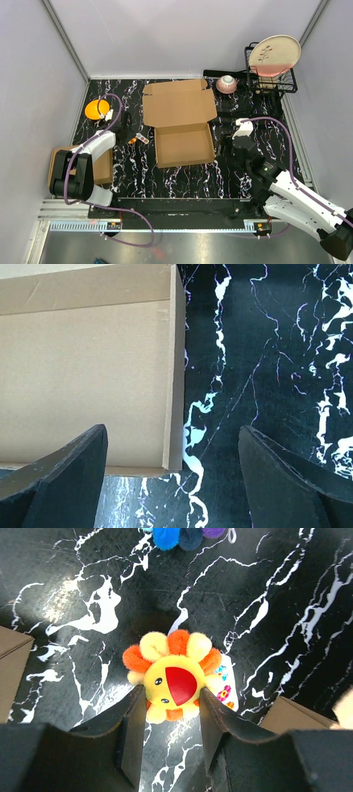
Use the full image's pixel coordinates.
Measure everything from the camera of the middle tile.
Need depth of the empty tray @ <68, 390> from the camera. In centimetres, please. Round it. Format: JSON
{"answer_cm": 34}
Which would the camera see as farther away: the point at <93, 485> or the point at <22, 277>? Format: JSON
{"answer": "point at <22, 277>"}
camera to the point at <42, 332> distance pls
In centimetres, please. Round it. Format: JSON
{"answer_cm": 37}
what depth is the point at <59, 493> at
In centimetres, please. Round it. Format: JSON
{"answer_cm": 9}
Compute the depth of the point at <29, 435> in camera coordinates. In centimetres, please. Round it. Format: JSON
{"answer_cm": 34}
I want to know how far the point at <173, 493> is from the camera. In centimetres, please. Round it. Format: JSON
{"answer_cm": 30}
